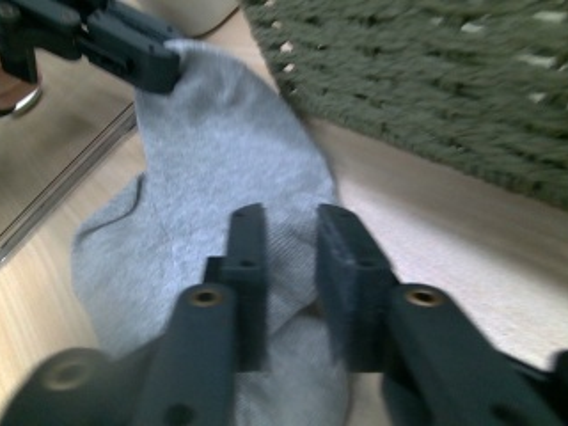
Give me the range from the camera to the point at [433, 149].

~14.4cm

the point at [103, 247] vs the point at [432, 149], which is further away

the point at [103, 247]

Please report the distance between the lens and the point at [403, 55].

~12.1cm

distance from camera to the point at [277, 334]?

~10.6cm

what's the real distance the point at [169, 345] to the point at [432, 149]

~12.1cm

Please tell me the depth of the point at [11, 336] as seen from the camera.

~18.0cm

